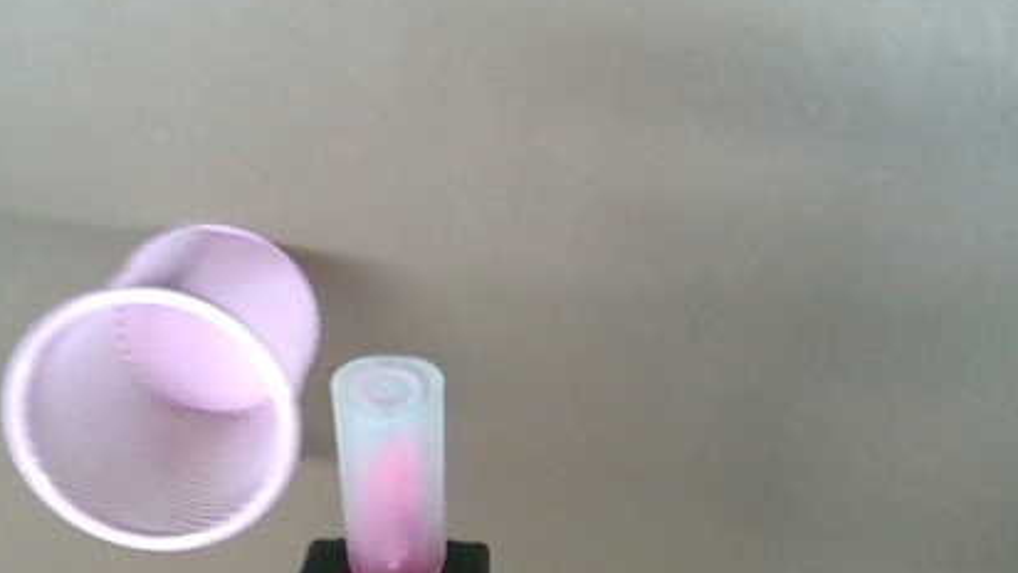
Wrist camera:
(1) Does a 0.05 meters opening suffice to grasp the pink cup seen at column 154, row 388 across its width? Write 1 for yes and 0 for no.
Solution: 0
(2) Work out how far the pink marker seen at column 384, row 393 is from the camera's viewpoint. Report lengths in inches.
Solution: 5.3 inches
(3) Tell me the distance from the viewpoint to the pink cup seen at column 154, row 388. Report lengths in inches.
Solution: 15.3 inches
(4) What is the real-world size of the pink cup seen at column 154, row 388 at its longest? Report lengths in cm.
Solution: 12.2 centimeters
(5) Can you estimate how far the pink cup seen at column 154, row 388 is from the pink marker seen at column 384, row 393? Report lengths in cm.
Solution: 27.8 centimeters
